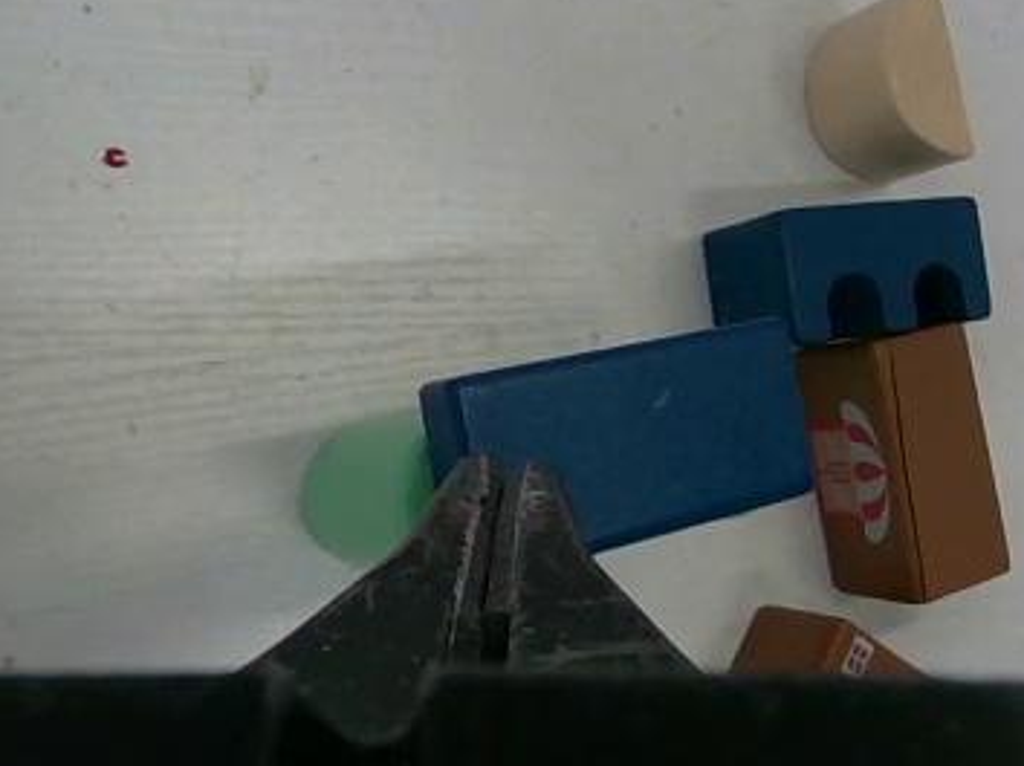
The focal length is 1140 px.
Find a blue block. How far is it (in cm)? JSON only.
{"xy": [672, 435], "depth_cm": 17.5}
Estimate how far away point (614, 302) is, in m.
0.26
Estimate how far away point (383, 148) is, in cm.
23.7
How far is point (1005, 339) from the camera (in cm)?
31.0
